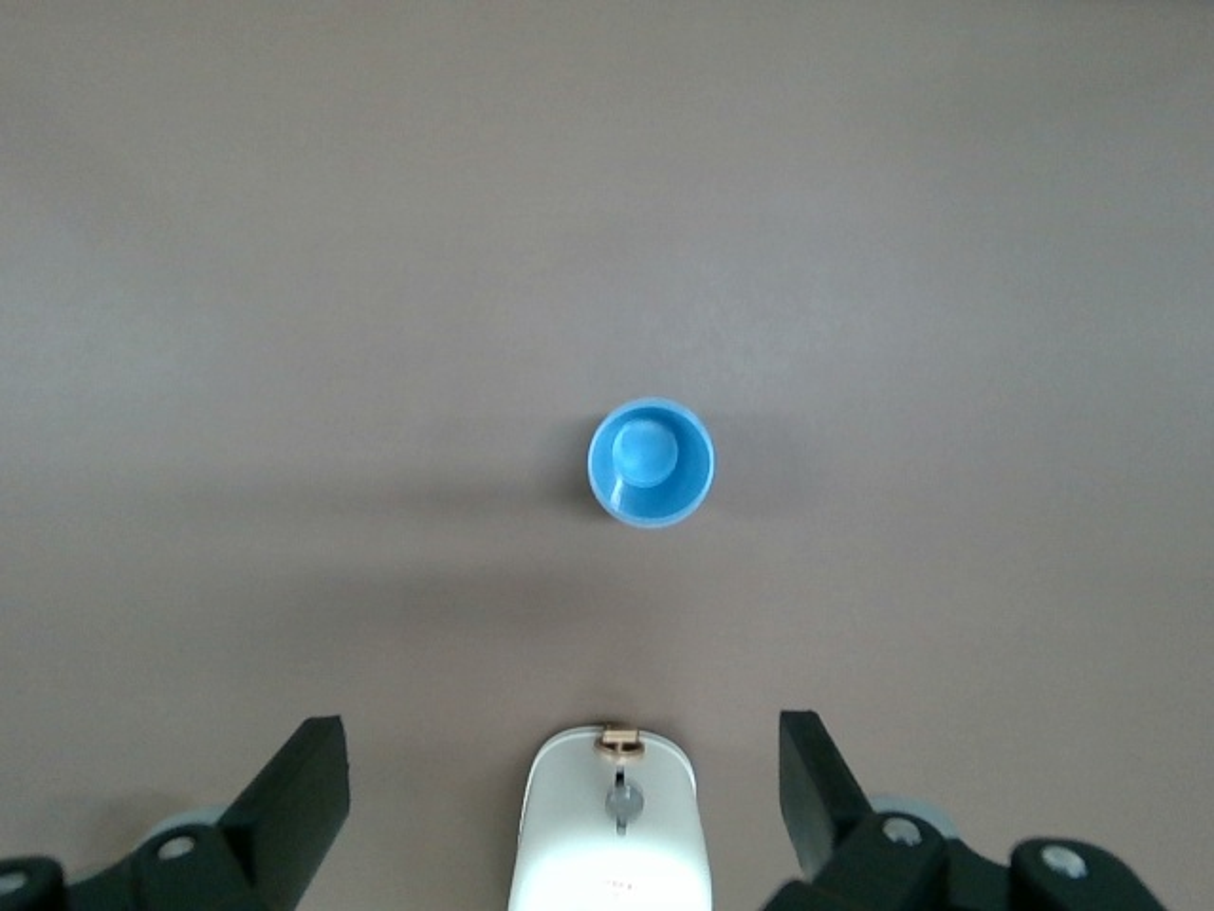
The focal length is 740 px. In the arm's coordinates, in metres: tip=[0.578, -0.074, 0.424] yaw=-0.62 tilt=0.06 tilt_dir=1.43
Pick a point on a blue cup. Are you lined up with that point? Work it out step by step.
Blue cup: at (651, 460)
Going straight down, the gripper lands at: (607, 507)
Gap right in the image: about 0.033 m
Gap up in the image: about 0.032 m
Image right, in the arm's axes = (cos(yaw), sin(yaw)) = (cos(-0.62), sin(-0.62)) = (0.814, -0.581)
Image up, in the arm's axes = (-sin(yaw), cos(yaw)) = (0.581, 0.814)
Move = gap right * image right + gap up * image up = 0.033 * (0.814, -0.581) + 0.032 * (0.581, 0.814) = (0.045, 0.007) m
Target = tip + move = (0.578, -0.074) + (0.045, 0.007) = (0.623, -0.067) m
Length of the move = sqrt(0.045^2 + 0.007^2) = 0.046 m
Lined up (within 0.02 m)? 0.046 >= 0.02, so no
